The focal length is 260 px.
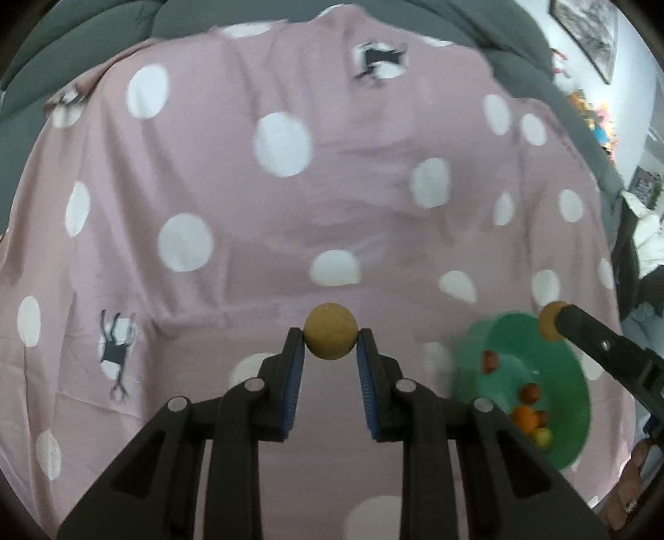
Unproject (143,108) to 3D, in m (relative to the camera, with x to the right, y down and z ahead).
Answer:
(-0.222, -0.191, 0.196)

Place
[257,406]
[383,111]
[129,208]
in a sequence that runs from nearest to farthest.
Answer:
[257,406]
[129,208]
[383,111]

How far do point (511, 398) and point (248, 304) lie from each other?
1.141ft

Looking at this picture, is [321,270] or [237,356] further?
[321,270]

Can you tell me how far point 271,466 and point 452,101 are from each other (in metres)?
0.46

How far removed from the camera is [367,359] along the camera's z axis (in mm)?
94

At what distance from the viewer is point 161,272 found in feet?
0.78

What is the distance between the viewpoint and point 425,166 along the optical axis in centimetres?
29.8

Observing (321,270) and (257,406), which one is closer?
(257,406)

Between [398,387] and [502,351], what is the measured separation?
0.30 meters

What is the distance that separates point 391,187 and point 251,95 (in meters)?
0.20

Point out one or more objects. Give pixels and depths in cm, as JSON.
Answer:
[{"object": "pink dotted cloth", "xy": [248, 233], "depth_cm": 30.5}, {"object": "small round yellow-brown fruit", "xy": [331, 331], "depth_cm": 11.2}]

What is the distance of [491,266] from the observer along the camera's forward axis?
39.8cm

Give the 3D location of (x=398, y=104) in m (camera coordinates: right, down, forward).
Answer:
(0.079, -0.198, 0.257)

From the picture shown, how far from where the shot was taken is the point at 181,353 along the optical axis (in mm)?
232

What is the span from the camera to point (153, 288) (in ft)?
0.74

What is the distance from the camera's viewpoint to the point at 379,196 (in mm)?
311

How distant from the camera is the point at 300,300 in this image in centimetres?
28.6
